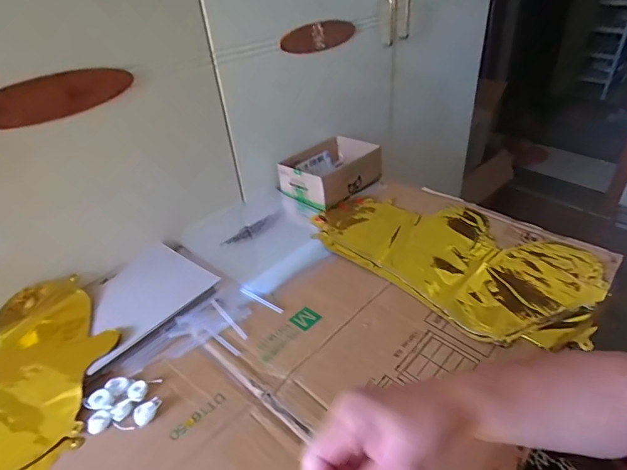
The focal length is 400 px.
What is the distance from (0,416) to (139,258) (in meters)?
0.273

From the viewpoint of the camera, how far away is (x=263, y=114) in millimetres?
1169

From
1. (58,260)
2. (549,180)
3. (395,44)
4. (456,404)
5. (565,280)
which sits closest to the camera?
(456,404)

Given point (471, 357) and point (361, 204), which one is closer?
point (471, 357)

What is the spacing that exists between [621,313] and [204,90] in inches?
39.35

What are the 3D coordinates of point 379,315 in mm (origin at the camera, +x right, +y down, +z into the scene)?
(91, 109, 537)

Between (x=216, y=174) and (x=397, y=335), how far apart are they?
1.506ft

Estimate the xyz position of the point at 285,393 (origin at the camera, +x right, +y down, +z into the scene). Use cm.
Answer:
(-3.1, 18.0, 45.8)

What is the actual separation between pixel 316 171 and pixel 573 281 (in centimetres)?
53.7

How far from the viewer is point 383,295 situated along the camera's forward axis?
1.859ft

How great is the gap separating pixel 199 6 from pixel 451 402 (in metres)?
0.620

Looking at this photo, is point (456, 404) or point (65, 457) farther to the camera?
point (65, 457)

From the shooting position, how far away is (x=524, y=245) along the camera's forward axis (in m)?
0.640

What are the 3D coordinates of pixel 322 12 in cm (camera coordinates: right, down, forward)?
(2.5, -52.6, 94.7)

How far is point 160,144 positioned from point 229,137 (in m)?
0.117

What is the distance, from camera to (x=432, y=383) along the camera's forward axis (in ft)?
0.958

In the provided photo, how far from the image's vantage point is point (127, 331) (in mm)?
543

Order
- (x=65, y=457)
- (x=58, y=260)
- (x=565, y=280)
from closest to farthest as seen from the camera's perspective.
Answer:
(x=65, y=457), (x=565, y=280), (x=58, y=260)

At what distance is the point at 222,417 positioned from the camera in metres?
0.442

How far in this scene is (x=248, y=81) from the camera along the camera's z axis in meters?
1.089

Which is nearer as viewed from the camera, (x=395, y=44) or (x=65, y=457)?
(x=65, y=457)

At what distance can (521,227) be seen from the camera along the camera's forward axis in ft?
2.255

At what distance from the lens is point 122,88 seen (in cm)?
57.4
